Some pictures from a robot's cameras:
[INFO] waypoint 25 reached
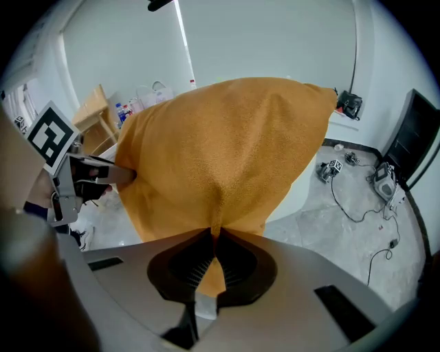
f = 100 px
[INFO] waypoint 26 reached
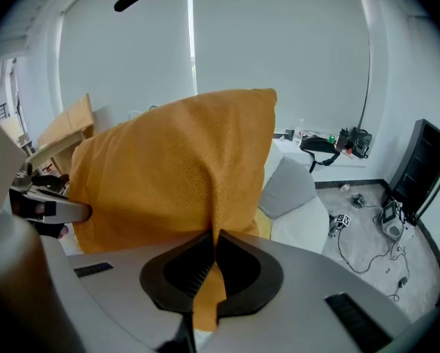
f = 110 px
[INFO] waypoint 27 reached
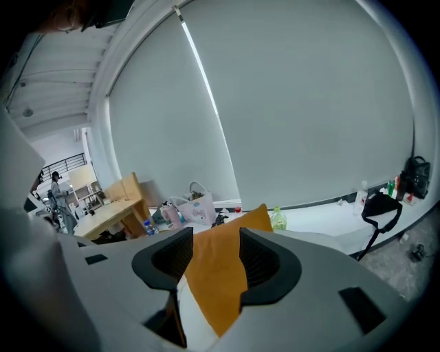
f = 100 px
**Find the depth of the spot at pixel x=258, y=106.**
It's 43.8 cm away.

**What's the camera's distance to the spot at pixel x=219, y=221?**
Close to 73.8 cm.

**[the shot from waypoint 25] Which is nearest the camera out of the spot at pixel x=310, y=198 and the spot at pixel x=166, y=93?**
The spot at pixel x=310, y=198 sits closer.

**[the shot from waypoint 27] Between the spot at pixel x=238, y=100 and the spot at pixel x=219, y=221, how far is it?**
Straight line: 77.6 cm.

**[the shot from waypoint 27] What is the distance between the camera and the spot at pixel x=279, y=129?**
It's about 44.3 cm away.

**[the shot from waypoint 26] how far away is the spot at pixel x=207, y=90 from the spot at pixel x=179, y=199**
About 85.4 cm.

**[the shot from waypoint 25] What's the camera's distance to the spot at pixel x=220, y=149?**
I'd say 10.8 cm.

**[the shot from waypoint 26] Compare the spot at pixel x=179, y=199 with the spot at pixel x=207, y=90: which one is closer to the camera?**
I'd say the spot at pixel x=179, y=199.

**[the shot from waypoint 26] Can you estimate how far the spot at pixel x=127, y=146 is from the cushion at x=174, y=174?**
Somewhere around 6.8 cm.

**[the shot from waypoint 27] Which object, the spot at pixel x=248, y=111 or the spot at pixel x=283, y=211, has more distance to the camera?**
The spot at pixel x=283, y=211 is the farther one.

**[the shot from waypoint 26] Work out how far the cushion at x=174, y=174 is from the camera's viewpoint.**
Approximately 10.0 cm.

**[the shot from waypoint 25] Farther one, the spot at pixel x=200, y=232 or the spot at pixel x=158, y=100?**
the spot at pixel x=158, y=100

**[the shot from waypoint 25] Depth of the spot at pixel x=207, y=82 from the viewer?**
I'd say 70.0 cm.

